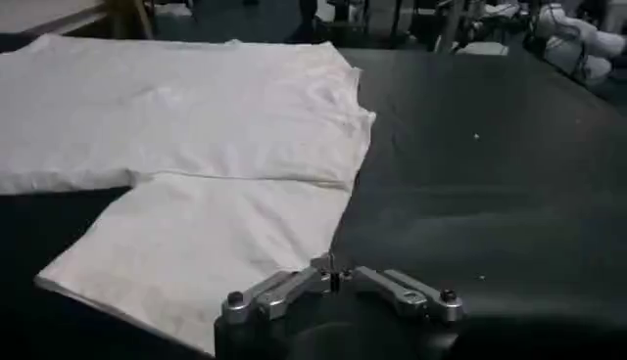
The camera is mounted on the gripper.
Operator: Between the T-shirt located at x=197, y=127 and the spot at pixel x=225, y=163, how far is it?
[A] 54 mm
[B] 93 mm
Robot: [B] 93 mm
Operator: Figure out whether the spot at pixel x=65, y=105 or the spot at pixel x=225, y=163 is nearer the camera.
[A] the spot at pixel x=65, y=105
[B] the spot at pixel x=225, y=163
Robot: [B] the spot at pixel x=225, y=163
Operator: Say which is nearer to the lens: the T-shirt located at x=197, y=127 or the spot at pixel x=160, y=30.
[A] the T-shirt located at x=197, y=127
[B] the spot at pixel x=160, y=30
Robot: [A] the T-shirt located at x=197, y=127
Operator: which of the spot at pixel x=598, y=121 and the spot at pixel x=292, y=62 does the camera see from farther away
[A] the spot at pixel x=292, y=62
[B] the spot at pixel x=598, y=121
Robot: [A] the spot at pixel x=292, y=62
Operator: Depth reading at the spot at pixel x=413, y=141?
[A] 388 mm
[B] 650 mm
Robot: [A] 388 mm
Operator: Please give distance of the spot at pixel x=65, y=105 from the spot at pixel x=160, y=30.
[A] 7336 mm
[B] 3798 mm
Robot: [B] 3798 mm
